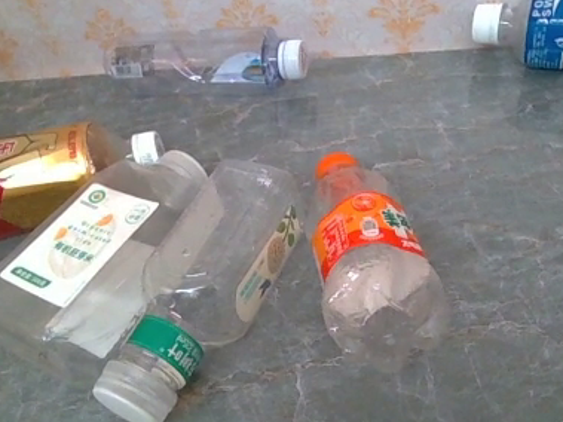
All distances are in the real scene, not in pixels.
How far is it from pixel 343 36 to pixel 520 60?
6.05 inches

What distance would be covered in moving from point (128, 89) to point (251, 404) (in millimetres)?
361

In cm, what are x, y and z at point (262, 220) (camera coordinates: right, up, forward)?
(-1.1, -0.6, 33.7)

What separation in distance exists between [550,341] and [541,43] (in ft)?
0.788

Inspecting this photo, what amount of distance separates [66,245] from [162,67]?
221 millimetres

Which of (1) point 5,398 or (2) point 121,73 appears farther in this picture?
(2) point 121,73

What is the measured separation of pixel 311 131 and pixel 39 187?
8.22 inches

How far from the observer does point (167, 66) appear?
51.2 centimetres

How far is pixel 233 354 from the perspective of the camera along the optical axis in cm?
33.6

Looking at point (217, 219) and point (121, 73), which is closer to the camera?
point (217, 219)

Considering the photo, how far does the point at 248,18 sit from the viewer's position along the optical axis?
1.773ft

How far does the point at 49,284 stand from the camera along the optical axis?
330 millimetres

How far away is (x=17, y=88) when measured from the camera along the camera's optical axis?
62.0cm

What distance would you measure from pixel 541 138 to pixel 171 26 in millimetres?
349

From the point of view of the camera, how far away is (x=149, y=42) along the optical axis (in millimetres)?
515

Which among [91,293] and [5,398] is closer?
[91,293]

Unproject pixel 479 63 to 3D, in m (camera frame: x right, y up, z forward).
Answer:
(0.166, 0.124, 0.493)

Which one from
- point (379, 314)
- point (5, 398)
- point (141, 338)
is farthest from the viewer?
point (5, 398)

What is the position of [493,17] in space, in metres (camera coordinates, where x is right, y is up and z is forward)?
(0.165, 0.151, 0.458)

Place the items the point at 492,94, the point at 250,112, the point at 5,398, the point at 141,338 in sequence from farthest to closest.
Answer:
the point at 250,112 → the point at 492,94 → the point at 5,398 → the point at 141,338

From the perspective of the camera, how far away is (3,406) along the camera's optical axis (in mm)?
340

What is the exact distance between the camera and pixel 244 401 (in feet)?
1.024

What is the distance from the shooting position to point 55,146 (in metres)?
0.409
